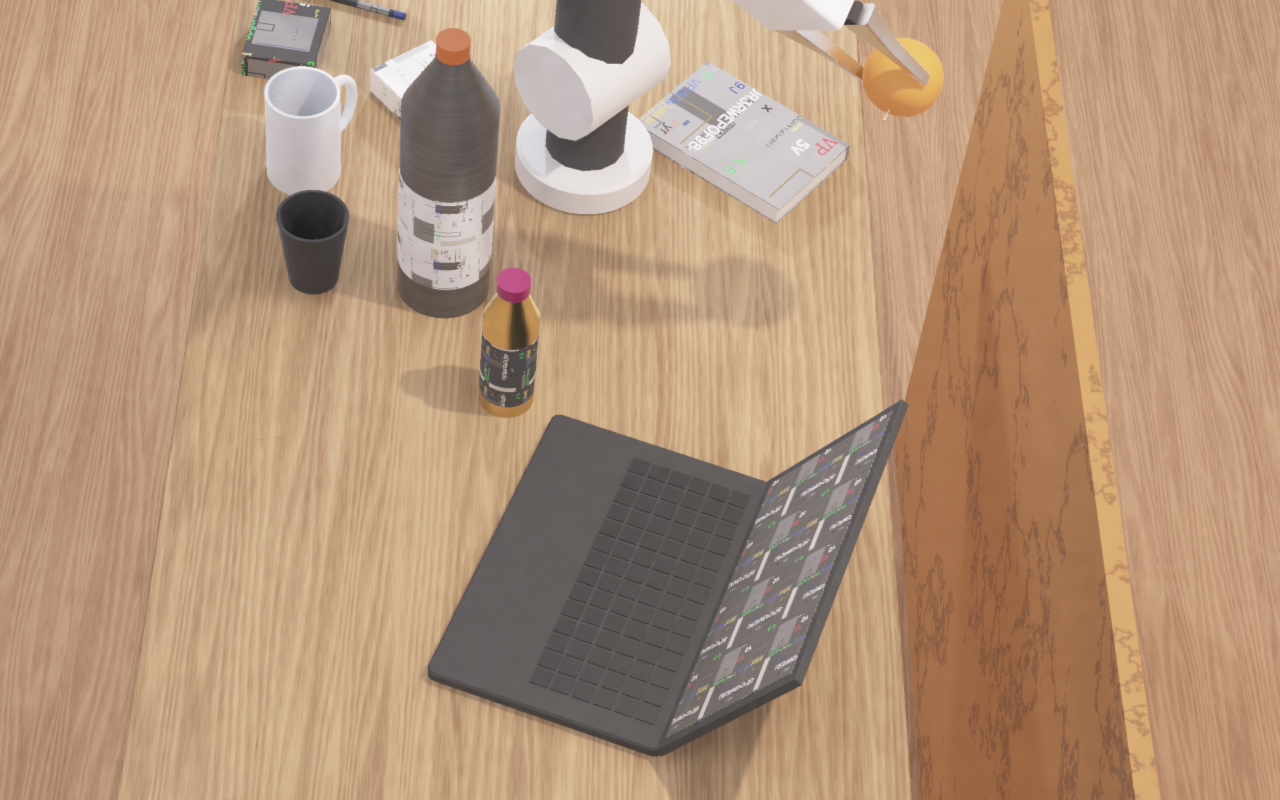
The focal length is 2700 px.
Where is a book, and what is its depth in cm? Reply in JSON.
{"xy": [743, 142], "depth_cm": 269.0}
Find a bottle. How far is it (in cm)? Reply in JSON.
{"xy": [509, 347], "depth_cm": 238.6}
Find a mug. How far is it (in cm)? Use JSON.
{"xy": [305, 128], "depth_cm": 255.0}
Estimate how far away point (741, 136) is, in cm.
269.5
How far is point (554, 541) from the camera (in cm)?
235.9
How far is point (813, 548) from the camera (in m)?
2.230
